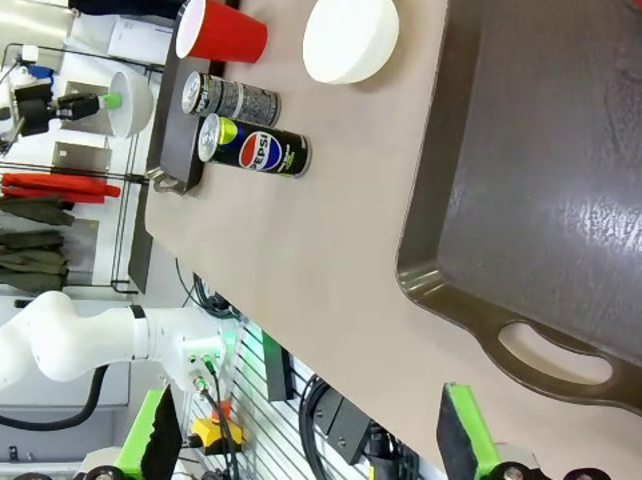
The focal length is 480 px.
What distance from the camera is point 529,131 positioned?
1.024 feet

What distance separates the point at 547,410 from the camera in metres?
0.284

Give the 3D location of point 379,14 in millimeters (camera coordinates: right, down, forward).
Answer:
(52, -195, 384)

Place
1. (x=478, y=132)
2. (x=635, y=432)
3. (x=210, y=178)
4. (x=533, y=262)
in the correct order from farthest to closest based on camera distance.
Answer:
(x=210, y=178)
(x=478, y=132)
(x=533, y=262)
(x=635, y=432)

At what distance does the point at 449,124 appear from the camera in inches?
14.13

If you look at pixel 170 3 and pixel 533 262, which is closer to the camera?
pixel 533 262

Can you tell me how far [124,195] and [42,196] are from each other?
0.807 m

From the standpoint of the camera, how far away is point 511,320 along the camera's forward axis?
0.310 m

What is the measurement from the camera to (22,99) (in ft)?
2.069

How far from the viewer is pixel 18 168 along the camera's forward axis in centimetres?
376.8

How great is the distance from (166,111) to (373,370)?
785 millimetres

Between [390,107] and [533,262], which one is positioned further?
[390,107]

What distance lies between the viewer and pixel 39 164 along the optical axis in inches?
152.41

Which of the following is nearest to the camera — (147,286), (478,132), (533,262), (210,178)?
(533,262)

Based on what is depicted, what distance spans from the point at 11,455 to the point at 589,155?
4.973 m

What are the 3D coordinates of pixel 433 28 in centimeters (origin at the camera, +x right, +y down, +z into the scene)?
(10.1, -18.8, 39.6)

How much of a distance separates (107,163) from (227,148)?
4265 millimetres

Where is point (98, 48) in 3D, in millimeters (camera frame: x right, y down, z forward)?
(-1974, -1741, 3793)

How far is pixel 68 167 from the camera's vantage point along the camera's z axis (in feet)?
13.241

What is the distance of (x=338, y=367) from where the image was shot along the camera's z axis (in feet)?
1.525

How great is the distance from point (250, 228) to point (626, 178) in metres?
0.476

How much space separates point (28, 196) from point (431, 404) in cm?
447.9

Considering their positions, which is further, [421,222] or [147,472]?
[421,222]
